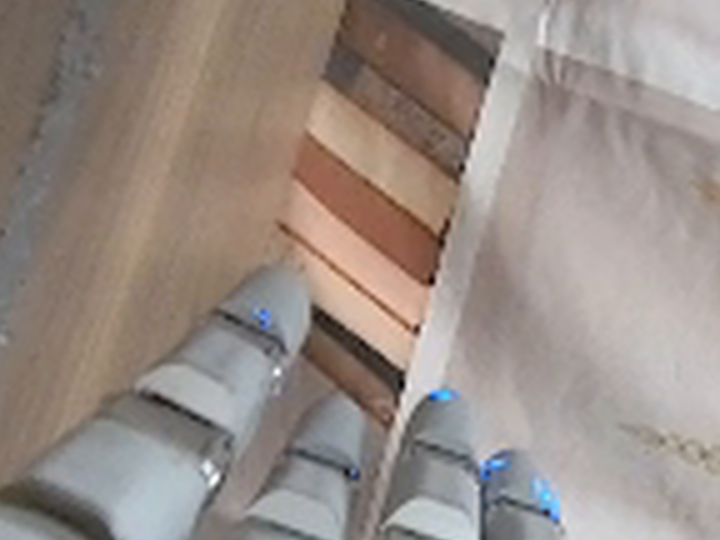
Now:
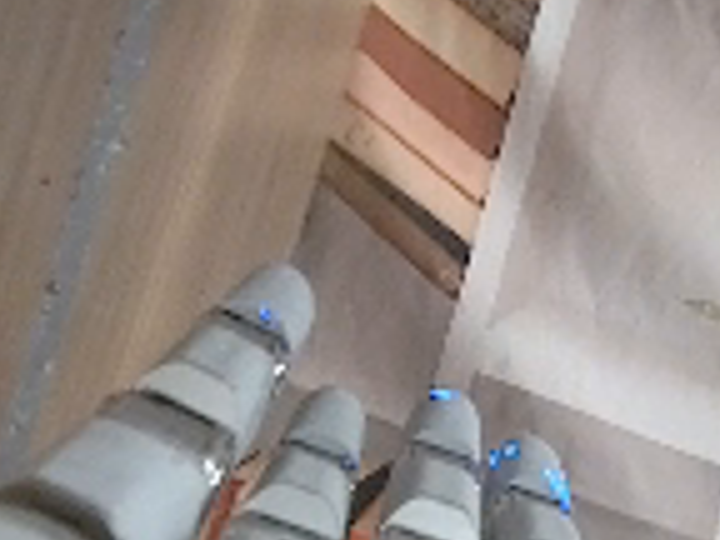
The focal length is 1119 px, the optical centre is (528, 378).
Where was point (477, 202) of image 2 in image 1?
[411, 328]
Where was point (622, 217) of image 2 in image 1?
[558, 343]
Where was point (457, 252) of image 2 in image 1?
[391, 378]
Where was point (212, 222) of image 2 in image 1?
[125, 377]
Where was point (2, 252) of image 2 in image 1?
out of view
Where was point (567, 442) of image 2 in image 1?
out of view
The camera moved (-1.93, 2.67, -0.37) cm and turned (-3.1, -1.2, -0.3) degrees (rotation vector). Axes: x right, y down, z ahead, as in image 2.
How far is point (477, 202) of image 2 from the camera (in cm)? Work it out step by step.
Match in image 1: (411, 328)
Lens distortion: small, but non-square pixels can throw off triangulation
Depth by eye ~ 52.6 cm
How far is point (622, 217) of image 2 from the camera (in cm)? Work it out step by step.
Match in image 1: (558, 343)
Lens distortion: small, but non-square pixels can throw off triangulation
Depth by eye ~ 53.0 cm
